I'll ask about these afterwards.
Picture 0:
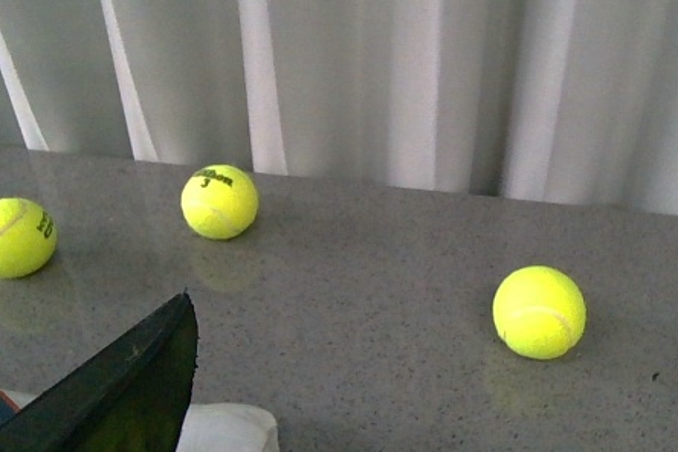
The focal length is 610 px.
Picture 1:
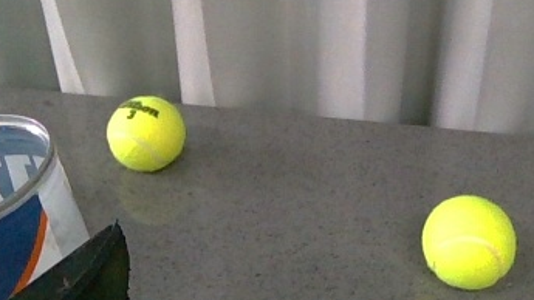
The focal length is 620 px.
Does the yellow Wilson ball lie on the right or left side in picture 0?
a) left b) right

a

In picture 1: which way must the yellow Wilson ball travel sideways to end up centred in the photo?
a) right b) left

b

